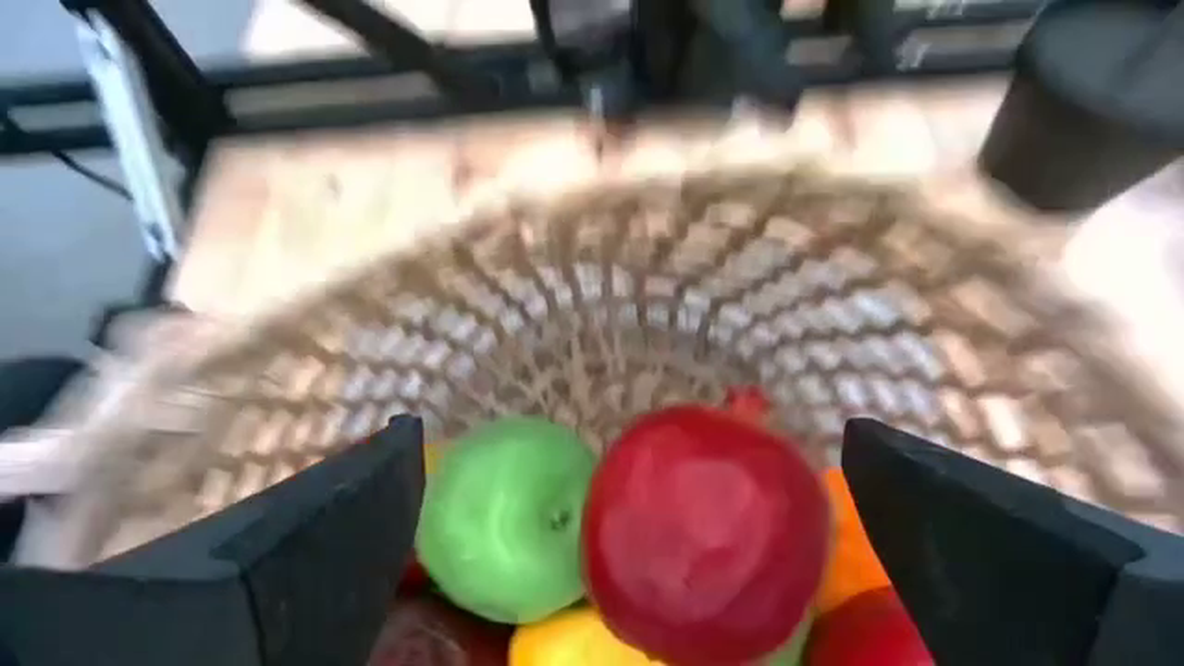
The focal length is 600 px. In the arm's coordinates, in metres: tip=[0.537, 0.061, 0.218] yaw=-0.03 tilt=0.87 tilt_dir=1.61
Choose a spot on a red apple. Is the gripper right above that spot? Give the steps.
Red apple: at (705, 530)
Going straight down, the gripper lands at: (646, 525)
Gap right in the image ≈ 0.017 m
Gap up in the image ≈ -0.001 m
Image right, in the arm's axes = (cos(yaw), sin(yaw)) = (cos(-0.03), sin(-0.03)) = (1.000, -0.030)
Image up, in the arm's axes = (-sin(yaw), cos(yaw)) = (0.030, 1.000)
Move = gap right × image right + gap up × image up = 0.017 × (1.000, -0.030) + (-0.001) × (0.030, 1.000) = (0.017, -0.002) m
Target = tip + move = (0.537, 0.061) + (0.017, -0.002) = (0.554, 0.059) m
Distance to move = √(0.017² + (-0.002)²) = 0.017 m
Lined up (within 0.02 m)? 0.017 < 0.02, so yes
